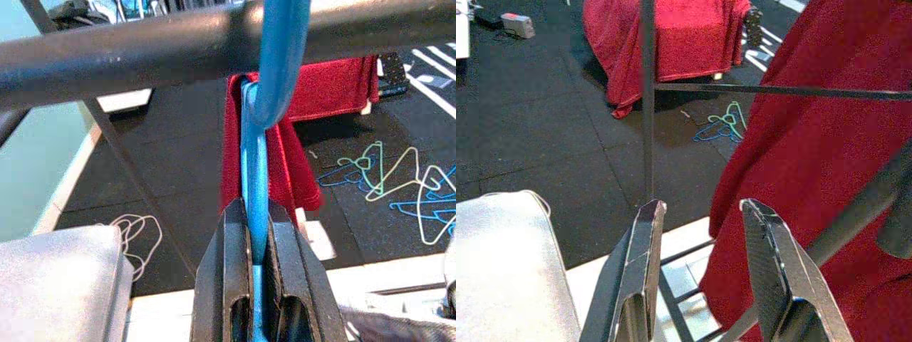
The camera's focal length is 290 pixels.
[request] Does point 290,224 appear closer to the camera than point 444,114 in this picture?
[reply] Yes.
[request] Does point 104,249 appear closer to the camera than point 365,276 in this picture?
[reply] Yes.
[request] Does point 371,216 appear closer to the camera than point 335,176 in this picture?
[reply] Yes.
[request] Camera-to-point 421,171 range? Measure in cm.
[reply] 117.1 cm.
